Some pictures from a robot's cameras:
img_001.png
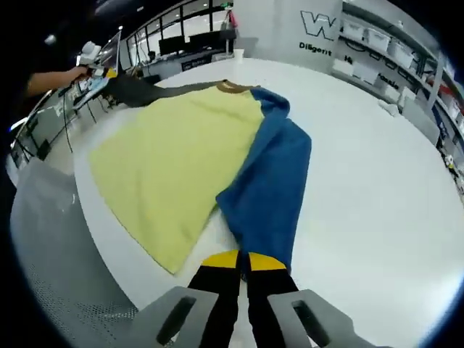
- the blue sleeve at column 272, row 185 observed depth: 18 centimetres
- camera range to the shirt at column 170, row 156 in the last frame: 22 centimetres
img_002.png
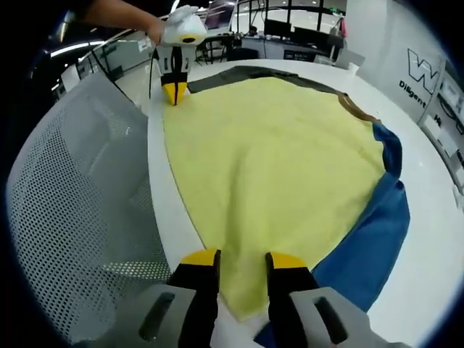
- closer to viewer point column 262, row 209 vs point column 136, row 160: Point column 262, row 209
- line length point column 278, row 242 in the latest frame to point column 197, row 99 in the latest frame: 29 centimetres
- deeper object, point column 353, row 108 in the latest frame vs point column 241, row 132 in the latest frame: Point column 353, row 108 in the latest frame
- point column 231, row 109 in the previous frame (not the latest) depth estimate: 29 centimetres
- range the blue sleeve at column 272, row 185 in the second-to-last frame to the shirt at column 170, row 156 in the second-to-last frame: 16 centimetres
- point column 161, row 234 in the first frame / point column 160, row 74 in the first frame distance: 266 centimetres
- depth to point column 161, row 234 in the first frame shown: 15 centimetres
